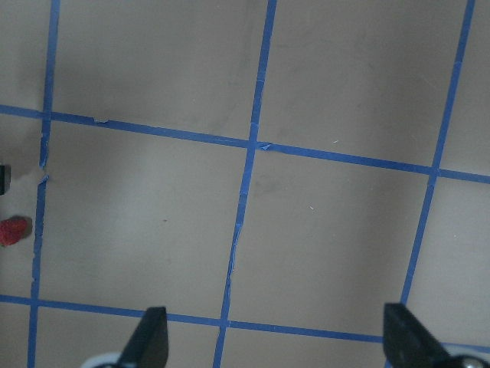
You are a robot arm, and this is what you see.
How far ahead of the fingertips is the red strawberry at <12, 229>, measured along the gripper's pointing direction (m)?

0.252 m

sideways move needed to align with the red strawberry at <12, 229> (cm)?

Left by 28.9 cm

